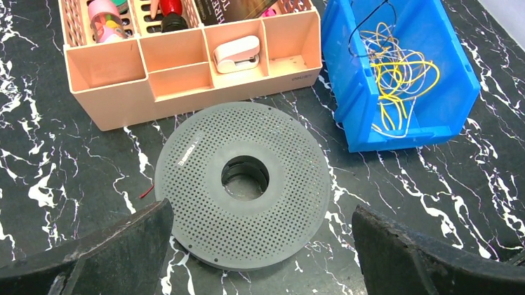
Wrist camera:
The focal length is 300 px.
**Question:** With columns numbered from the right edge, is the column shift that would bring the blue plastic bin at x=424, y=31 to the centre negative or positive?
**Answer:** positive

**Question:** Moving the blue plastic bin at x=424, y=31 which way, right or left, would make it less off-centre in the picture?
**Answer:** left

